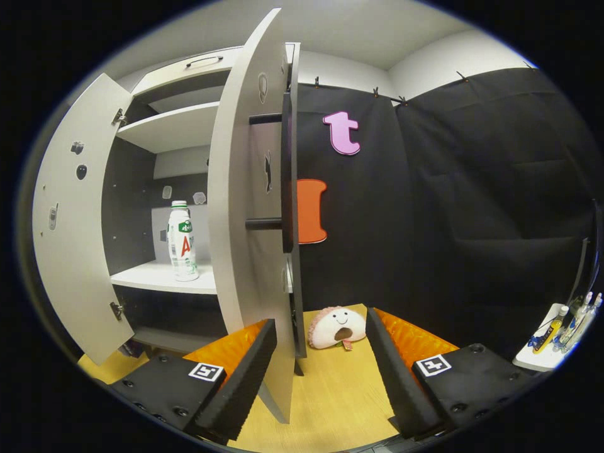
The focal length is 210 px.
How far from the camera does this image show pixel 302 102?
900 millimetres

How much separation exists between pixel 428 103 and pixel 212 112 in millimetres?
1159

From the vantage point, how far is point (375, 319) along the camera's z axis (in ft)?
0.385

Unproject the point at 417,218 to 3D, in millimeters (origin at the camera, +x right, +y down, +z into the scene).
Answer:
(638, -53, 980)

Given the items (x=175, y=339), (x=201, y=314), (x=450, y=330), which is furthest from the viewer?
(x=450, y=330)

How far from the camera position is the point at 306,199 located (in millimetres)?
913

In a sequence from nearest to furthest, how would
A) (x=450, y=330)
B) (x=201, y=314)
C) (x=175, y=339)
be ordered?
(x=175, y=339), (x=201, y=314), (x=450, y=330)

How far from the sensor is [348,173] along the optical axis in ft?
3.107

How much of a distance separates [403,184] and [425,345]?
43.04 inches

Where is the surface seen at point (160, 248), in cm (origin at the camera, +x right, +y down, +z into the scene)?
(-53.4, 8.7, 61.0)

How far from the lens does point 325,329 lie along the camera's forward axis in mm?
583

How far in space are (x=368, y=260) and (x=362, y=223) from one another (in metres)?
0.222

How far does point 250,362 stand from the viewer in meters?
0.079

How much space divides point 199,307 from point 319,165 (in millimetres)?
890

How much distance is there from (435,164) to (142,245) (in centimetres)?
137.7

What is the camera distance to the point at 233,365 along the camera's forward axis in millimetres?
74

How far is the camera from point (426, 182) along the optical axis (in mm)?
909

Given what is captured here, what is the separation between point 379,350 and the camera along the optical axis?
0.293 ft

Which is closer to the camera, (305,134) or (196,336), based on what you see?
(196,336)

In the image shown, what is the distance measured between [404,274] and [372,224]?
385 millimetres

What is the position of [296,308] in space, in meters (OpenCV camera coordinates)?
(-0.015, 0.195, 0.389)

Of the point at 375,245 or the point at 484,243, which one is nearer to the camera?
the point at 484,243
